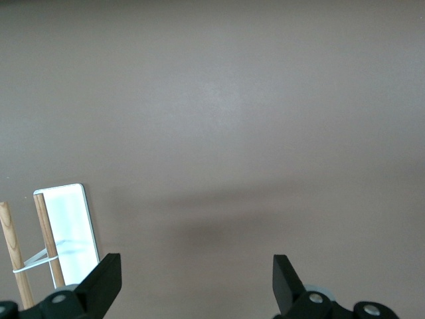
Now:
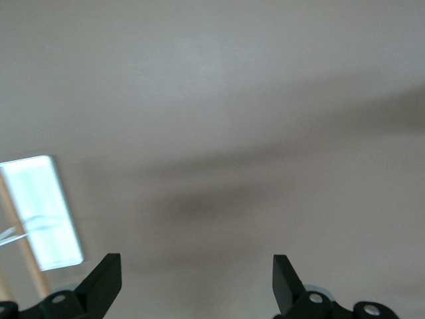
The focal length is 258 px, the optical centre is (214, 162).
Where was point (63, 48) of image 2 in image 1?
[103, 90]
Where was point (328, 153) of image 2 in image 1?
[341, 188]
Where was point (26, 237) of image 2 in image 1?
[57, 259]
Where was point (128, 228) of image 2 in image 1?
[148, 256]
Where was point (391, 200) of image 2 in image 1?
[408, 236]
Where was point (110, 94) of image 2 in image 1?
[140, 130]
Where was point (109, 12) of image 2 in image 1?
[144, 62]
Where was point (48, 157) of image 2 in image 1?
[80, 185]
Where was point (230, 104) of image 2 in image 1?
[247, 141]
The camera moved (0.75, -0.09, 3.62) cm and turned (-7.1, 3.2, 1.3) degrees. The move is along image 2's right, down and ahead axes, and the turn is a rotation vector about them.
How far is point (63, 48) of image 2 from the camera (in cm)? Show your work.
Same point in image 1: (103, 90)
Lens distortion: small
Corrected for the turn = (103, 90) rotated by (7.1, -3.2, -1.3) degrees = (78, 55)
Shift in x = 78 − 63 = 15 px
Pixels from centre = 78 − 214 = -136 px
Depth = (focal length × move right − pixels from centre × move ahead) ÷ shift = (258 × 0.75 − (-136) × 3.62) ÷ 15 = (193.5 − (-492.32)) ÷ 15 = 685.82 ÷ 15 = 45.7 cm
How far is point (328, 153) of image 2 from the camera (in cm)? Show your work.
Same point in image 1: (341, 188)
Lens distortion: small
Corrected for the turn = (341, 188) rotated by (7.1, -3.2, -1.3) degrees = (323, 153)
Shift in x = 323 − 328 = -5 px, too small to triangulate
Estimated depth ≈ 51.4 cm
